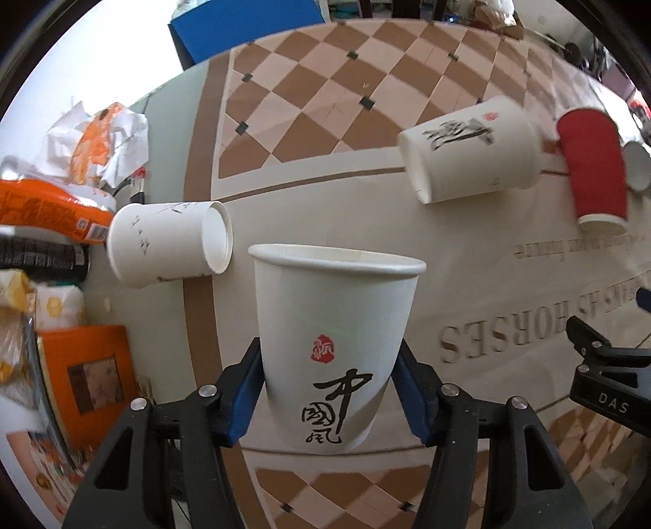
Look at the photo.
1. Would you say the printed beige tablecloth seen at (488,260) is behind point (178,124), depth-wise, from the camera's view?
A. No
B. Yes
A
2. What's the z-distance of the red seal seen at (322,349) from the camera?
A. 78 mm
B. 113 mm
A
3. Estimate the true distance between the printed beige tablecloth seen at (488,260) and the red seal seen at (322,349).
A. 111 mm
B. 162 mm
B
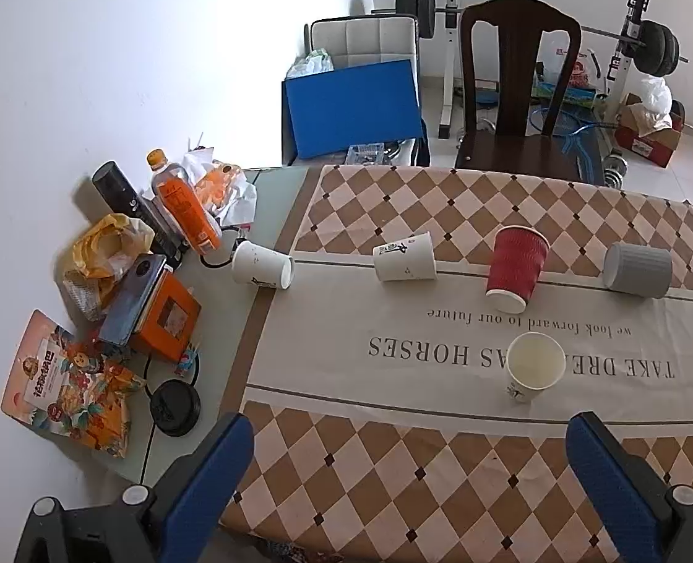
4. Would you say the orange-labelled drink bottle seen at (185,209) is behind the dark wooden chair seen at (520,88), depth-wise, from the camera's view?
A. No
B. Yes
A
5. What's the z-distance of the open white paper cup seen at (535,363) from the camera?
A. 428 mm
B. 296 mm
A
6. Estimate the true distance between the grey ribbed cylindrical cup seen at (637,270) and the brown-and-cream diamond-pattern cloth seen at (466,477).
A. 206 mm
B. 568 mm
C. 405 mm
D. 289 mm
C
